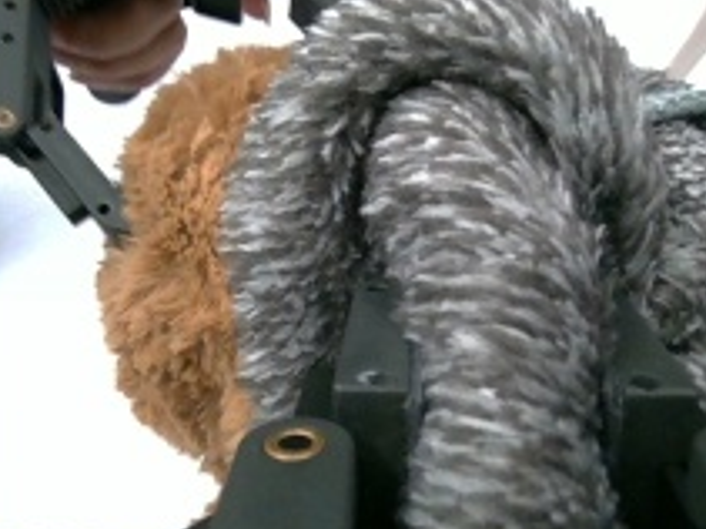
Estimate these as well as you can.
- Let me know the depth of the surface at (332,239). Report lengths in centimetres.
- Roughly 9.6 cm from the viewpoint.
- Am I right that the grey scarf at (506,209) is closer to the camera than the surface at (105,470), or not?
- yep
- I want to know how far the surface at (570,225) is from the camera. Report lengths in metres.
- Depth: 0.082 m.
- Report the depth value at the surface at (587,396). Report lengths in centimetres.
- Somewhere near 7.5 cm.
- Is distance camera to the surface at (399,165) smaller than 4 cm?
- nope
